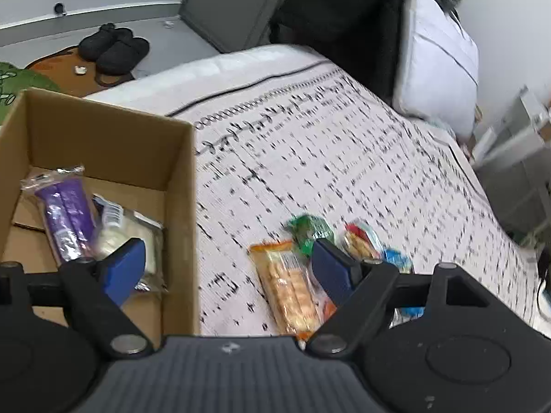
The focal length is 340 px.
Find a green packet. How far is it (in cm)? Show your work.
Pixel: (307, 228)
Endpoints: (295, 241), (326, 222)
Apparent span = √((326 - 295)² + (241 - 222)²) = 36 px
Physical span ≈ 3.7 cm
Distance = focal length × physical span / apparent span = 340 × 3.7 / 36 = 34.9 cm
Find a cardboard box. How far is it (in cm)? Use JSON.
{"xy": [137, 157], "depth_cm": 29.6}
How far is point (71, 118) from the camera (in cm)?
26.2
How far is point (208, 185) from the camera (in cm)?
36.2
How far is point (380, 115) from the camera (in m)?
0.571
